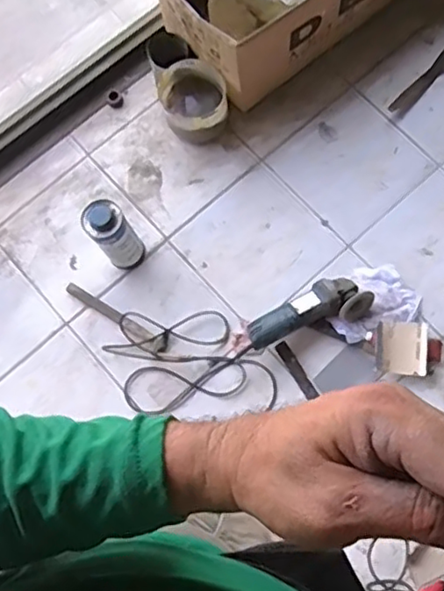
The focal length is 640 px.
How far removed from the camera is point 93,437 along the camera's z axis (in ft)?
1.05

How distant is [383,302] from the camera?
4.843 ft

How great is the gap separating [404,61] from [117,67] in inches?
29.76

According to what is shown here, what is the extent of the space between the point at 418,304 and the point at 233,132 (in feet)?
2.11

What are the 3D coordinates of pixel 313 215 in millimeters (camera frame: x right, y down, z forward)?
(232, -199, 1594)

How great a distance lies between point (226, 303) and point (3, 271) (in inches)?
22.93

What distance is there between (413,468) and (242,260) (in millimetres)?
1320

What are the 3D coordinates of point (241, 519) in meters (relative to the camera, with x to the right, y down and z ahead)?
(0.019, 0.214, 0.599)

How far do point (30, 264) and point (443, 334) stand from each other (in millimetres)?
1035

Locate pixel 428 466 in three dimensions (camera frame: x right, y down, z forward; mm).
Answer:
(80, 67, 240)

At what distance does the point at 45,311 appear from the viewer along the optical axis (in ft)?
5.35

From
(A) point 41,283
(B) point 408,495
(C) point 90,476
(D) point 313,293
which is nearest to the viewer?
(B) point 408,495

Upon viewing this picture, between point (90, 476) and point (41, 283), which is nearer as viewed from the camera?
point (90, 476)

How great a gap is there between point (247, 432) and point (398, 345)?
3.920 ft

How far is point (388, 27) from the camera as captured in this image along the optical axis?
1.68 metres

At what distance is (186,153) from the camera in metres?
1.68

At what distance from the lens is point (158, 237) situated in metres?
1.62

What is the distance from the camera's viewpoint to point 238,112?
1.65 metres

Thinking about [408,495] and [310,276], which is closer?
[408,495]

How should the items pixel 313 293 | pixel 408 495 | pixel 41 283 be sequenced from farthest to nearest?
pixel 41 283
pixel 313 293
pixel 408 495

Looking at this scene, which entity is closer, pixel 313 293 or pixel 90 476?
pixel 90 476

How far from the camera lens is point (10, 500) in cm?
31.3

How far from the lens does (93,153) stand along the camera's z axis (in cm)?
171.0
